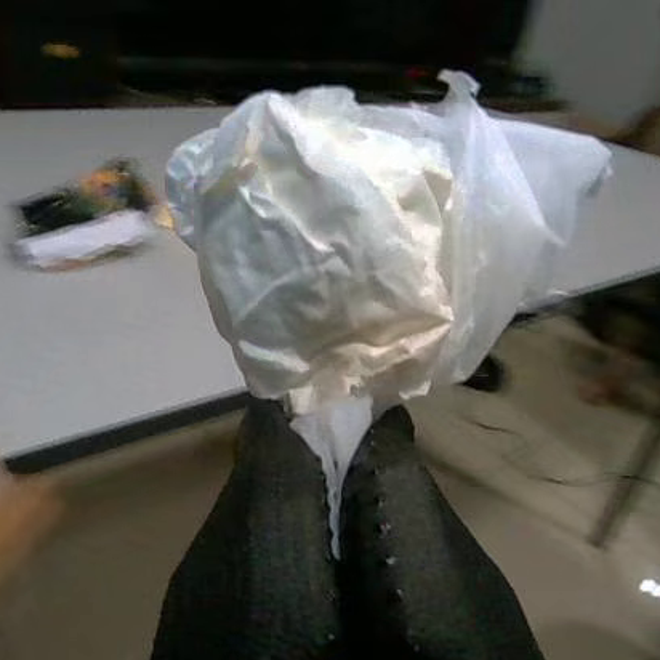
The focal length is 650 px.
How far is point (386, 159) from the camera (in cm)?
8.6
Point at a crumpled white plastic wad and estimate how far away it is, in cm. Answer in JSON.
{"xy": [351, 241], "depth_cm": 8.1}
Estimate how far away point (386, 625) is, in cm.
6.0
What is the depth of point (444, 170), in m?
0.09
